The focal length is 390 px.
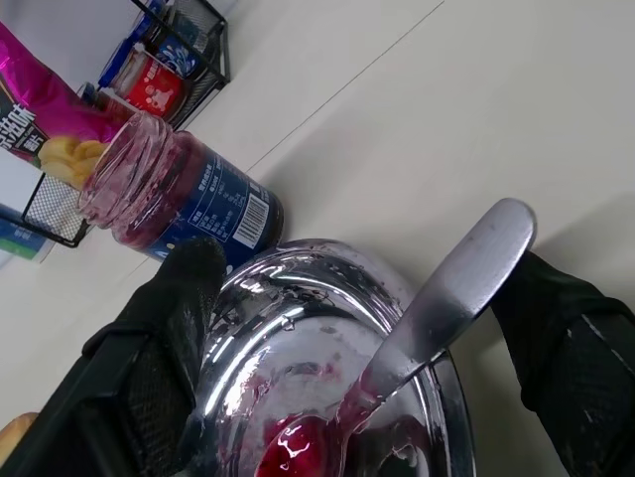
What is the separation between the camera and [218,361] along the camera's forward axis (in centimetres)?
16.9

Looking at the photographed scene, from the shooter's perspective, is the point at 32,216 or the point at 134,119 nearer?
the point at 134,119

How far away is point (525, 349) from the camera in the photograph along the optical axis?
0.075m

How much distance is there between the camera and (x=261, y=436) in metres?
0.145

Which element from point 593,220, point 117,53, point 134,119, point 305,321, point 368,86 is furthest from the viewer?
point 117,53

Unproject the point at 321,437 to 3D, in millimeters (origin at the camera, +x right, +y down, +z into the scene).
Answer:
(3, 58, 113)

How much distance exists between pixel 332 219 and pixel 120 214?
0.094m

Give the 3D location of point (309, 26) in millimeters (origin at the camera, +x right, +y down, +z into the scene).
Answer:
(-3, -178, 322)

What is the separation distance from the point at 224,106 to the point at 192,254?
0.314 meters

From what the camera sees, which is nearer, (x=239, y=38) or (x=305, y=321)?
(x=305, y=321)

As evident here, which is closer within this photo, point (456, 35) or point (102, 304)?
point (456, 35)

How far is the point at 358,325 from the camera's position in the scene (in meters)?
0.131

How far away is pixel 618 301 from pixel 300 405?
10.3cm

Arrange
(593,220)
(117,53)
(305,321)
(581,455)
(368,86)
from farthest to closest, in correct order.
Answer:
(117,53)
(368,86)
(305,321)
(593,220)
(581,455)

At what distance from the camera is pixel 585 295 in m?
0.067

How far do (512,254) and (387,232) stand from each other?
90 mm

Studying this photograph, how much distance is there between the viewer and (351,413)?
0.346ft

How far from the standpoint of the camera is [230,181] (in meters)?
0.190

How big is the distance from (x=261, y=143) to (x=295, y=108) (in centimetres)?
3.4

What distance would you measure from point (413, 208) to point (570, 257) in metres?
0.058

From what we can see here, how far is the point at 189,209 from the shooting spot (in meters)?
0.176

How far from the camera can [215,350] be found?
0.557 feet

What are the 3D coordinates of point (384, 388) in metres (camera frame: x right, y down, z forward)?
(0.017, 0.034, 0.090)
